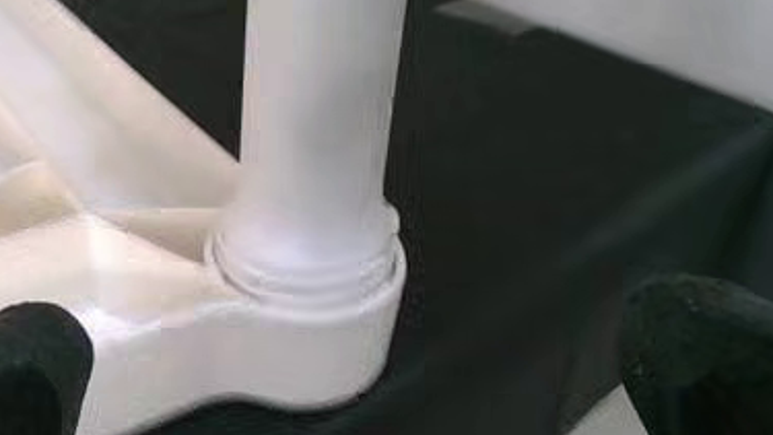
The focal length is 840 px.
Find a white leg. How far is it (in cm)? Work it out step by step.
Position in the image: (308, 229)
Edge pixels: (248, 57), (394, 73)
Apparent span = sqrt((394 - 248)**2 + (73 - 57)**2) = 147 px
Actual span ~ 3.6 cm
Depth = focal length * actual span / apparent span = 840 * 3.6 / 147 = 20.6 cm
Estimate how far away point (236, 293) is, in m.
0.219
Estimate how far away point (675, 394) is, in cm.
8.8
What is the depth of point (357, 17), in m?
0.192
